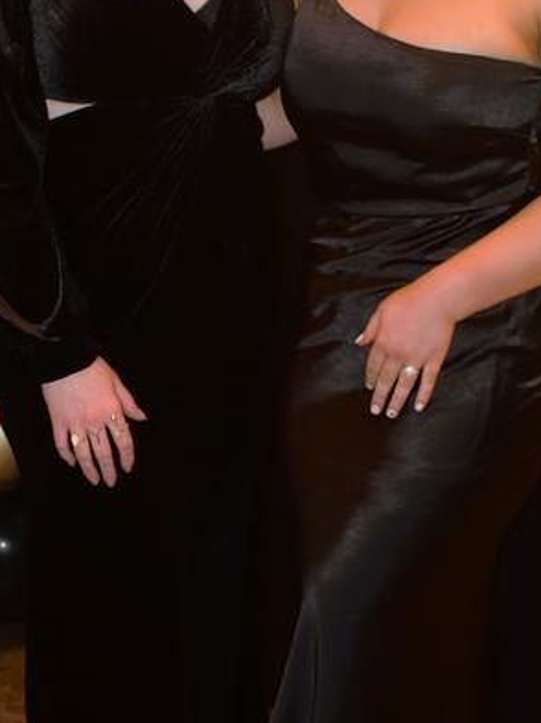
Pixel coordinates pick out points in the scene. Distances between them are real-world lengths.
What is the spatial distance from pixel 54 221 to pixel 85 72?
18cm

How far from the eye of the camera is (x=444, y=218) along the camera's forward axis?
1636 millimetres

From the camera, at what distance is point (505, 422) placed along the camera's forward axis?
1.68 meters

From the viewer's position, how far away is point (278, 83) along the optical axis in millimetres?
1712

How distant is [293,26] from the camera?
1.68 m

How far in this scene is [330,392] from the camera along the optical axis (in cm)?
170

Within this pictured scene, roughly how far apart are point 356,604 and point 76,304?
0.50 meters

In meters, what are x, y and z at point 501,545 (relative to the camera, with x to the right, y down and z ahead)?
(0.31, 0.24, 1.81)

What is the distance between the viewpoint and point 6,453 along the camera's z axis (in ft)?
8.50

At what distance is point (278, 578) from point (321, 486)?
0.17 meters

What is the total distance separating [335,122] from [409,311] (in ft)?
0.82

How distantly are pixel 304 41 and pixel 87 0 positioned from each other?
0.91 feet

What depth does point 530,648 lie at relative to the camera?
2.11 m

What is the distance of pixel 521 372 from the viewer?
168cm

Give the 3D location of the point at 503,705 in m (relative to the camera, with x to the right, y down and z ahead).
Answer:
(0.37, 0.54, 2.17)

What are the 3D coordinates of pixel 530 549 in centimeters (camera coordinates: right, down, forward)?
(40, 28, 208)

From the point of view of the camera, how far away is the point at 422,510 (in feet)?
5.48

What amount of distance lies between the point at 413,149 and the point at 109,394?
0.47 meters
